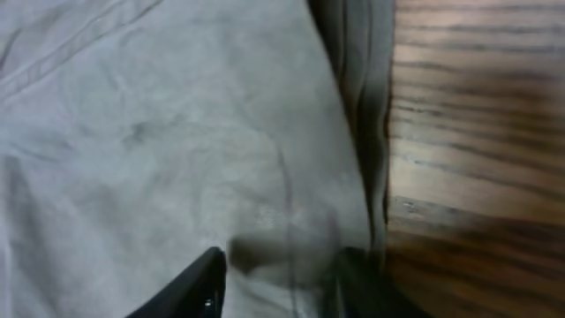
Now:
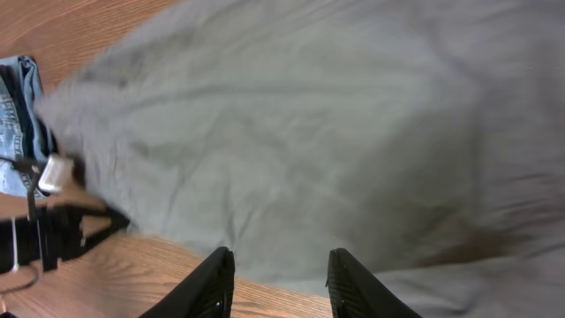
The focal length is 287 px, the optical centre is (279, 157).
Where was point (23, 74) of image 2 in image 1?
out of view
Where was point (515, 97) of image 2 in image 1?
out of view
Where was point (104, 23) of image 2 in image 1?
out of view
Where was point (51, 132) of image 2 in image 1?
out of view
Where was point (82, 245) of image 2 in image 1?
out of view
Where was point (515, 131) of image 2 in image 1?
out of view
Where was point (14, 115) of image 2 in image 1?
out of view
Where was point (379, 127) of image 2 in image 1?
out of view
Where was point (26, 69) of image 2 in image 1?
out of view
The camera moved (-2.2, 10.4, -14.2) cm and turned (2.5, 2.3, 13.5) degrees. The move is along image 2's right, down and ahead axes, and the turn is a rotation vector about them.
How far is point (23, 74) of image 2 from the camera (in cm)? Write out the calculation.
In image 1: out of view, so can't triangulate
Depth ≈ 47.9 cm
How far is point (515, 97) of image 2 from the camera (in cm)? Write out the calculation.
In image 1: out of view, so can't triangulate
Depth ≈ 19.0 cm
